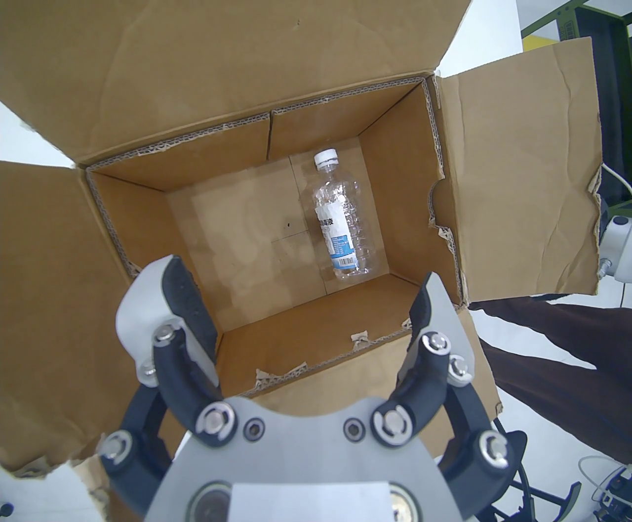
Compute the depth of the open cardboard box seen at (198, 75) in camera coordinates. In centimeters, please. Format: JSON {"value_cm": 14.2}
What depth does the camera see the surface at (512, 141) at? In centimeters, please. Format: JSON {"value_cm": 19.8}
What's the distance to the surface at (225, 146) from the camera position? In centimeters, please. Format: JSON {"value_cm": 22.1}
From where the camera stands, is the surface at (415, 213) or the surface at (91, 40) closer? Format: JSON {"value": "surface at (91, 40)"}
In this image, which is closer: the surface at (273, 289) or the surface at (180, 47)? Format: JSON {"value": "surface at (180, 47)"}
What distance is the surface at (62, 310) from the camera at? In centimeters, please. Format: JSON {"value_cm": 12.5}
